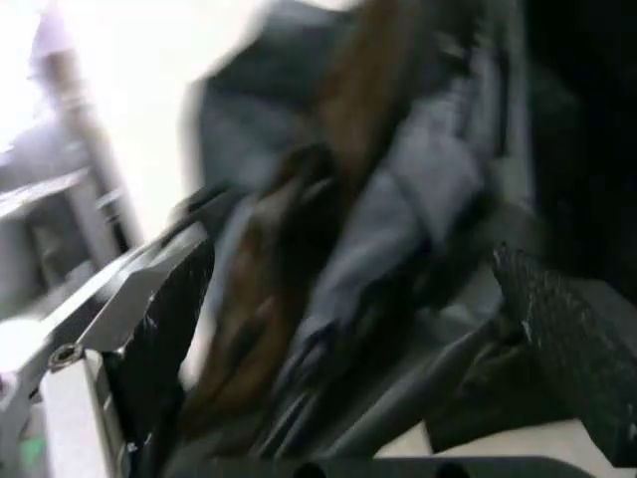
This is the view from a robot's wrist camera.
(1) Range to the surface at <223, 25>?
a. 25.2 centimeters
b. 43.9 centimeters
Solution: b.
